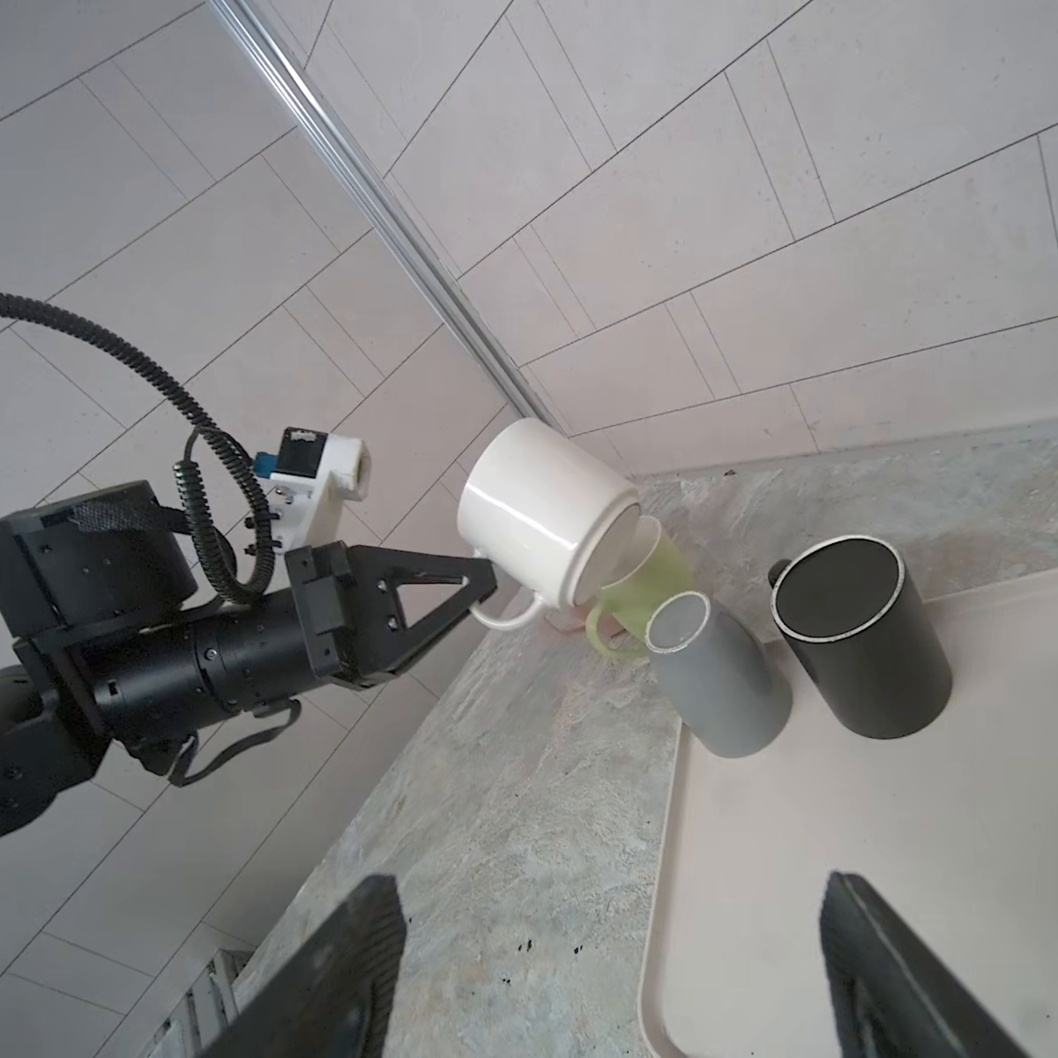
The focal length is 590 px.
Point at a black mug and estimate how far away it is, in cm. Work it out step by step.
Position in the image: (852, 622)
Edges: (803, 666), (923, 612)
Size in pixels = sqrt((923 - 803)^2 + (666 - 612)^2) = 132 px
True size: about 7.3 cm
Depth = focal length * true size / size in pixels = 590 * 7.3 / 132 = 32.6 cm
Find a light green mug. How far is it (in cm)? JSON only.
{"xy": [658, 570], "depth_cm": 49.9}
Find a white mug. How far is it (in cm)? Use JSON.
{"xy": [546, 516], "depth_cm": 33.4}
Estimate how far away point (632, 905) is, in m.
0.413
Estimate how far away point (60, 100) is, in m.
0.577
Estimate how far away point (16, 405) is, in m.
0.566
